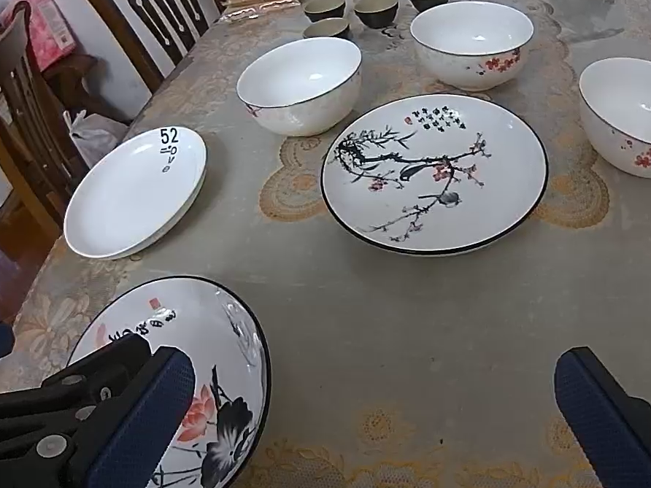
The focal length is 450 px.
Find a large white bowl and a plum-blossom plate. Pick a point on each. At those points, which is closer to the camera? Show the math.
Large white bowl: pixel (283, 76), depth: about 45.6 cm
Plum-blossom plate: pixel (429, 172), depth: about 37.0 cm
Compare the depths: 37.0 < 45.6
Closer to the camera: plum-blossom plate
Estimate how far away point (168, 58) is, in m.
1.03
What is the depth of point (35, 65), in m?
0.78
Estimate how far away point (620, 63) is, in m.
0.35
